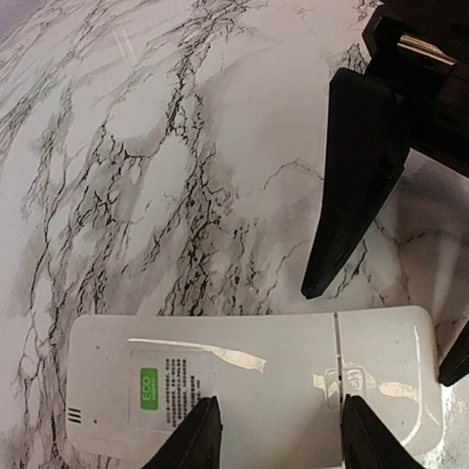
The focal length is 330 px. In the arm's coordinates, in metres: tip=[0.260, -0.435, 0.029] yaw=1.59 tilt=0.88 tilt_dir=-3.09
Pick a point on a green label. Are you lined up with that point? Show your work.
Green label: pixel (149, 380)
Where the gripper would land if lowered straight down: (282, 412)
Offset right in the image ≈ -0.046 m
Offset up in the image ≈ 0.009 m
Image right, in the arm's axes = (cos(yaw), sin(yaw)) = (cos(1.59), sin(1.59)) = (-0.019, 1.000)
Image up, in the arm's axes = (-sin(yaw), cos(yaw)) = (-1.000, -0.019)
Move = offset right × image right + offset up × image up = -0.046 × (-0.019, 1.000) + 0.009 × (-1.000, -0.019) = (-0.008, -0.046) m
Target = tip + move = (0.260, -0.435) + (-0.008, -0.046) = (0.252, -0.481) m
Length of the move = √((-0.008)² + (-0.046)²) = 0.047 m
Lined up (within 0.02 m)? 0.047 ≥ 0.02, so no
